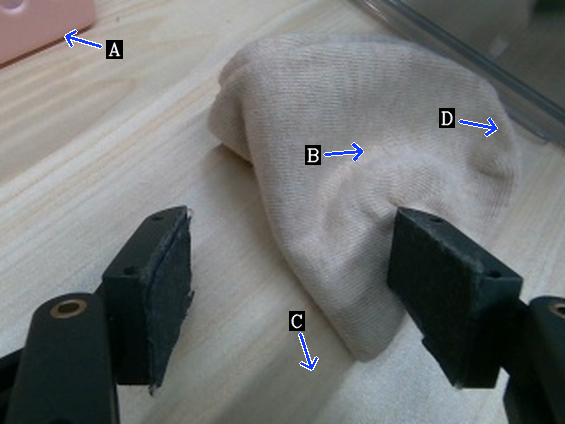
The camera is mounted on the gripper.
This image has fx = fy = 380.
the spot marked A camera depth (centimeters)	14.0
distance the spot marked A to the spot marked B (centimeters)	12.1
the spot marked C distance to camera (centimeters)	10.5
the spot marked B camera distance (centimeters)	10.1
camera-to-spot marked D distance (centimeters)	11.2
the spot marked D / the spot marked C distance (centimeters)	8.5
